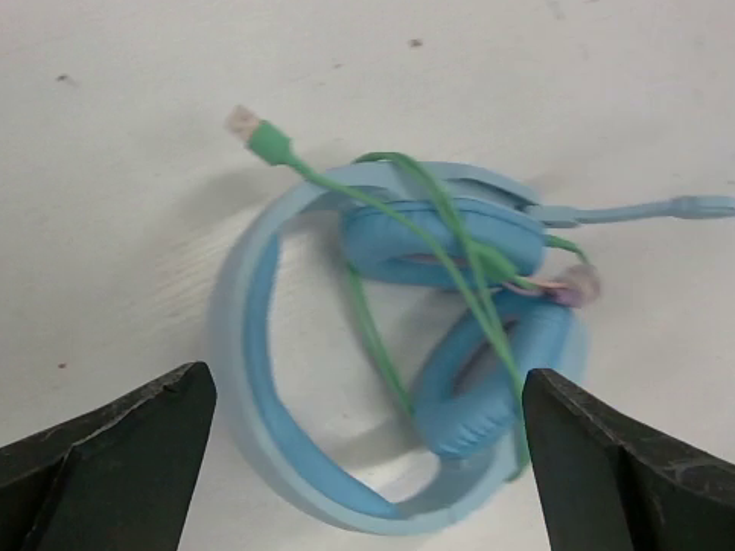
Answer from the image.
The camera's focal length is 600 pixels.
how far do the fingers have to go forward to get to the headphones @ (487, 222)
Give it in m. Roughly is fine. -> It's 0.14 m.
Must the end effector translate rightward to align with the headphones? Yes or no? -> yes
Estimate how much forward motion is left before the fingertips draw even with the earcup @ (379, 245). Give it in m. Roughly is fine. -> Approximately 0.13 m.
